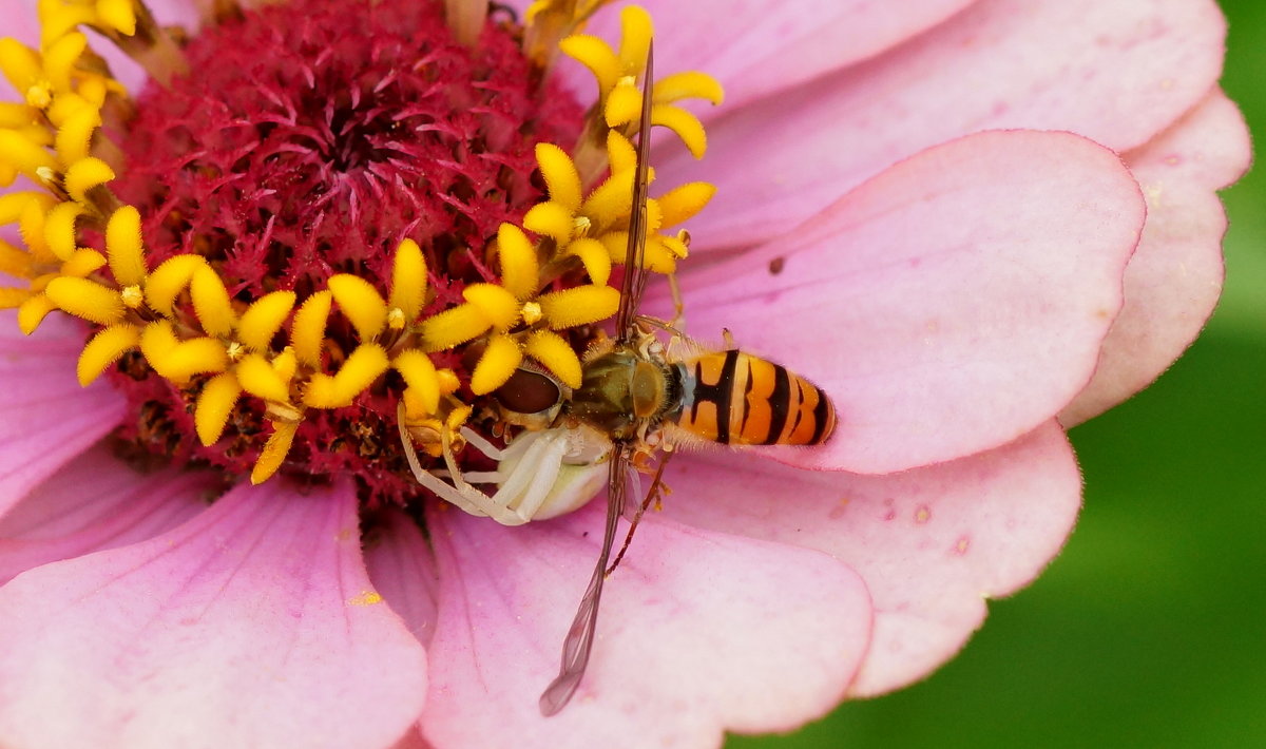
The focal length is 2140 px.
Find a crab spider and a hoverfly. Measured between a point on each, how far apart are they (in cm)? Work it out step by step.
Crab spider: pixel (521, 474), depth ≈ 6.3 cm
Hoverfly: pixel (667, 410), depth ≈ 6.4 cm
Gap in the image plane ≈ 0.5 cm
Depth gap = 6.4 - 6.3 = 0.1 cm
Straight-line distance = √(gap in the image plane² + depth gap²) = √(0.5² + 0.1²) = 0.5 cm
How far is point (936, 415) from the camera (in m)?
0.06
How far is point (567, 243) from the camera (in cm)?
6.4
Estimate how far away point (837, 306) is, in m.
0.07
